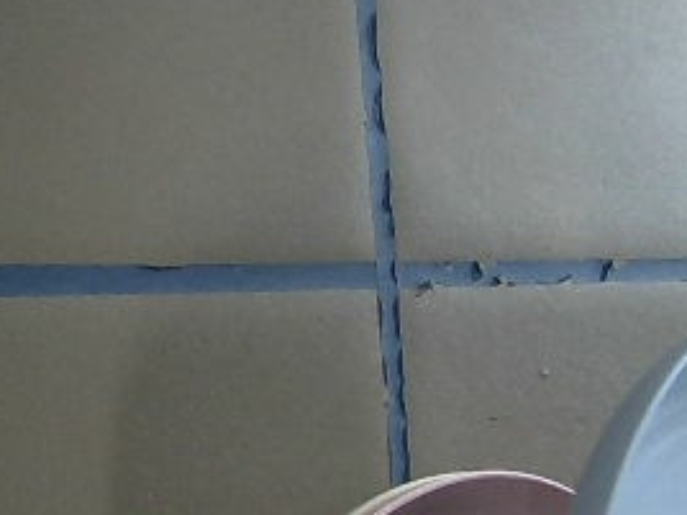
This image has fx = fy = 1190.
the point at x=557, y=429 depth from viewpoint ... 19.9 in
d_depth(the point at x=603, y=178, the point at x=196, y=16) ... 5.0 in
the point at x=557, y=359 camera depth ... 20.0 in
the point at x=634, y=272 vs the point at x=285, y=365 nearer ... the point at x=285, y=365
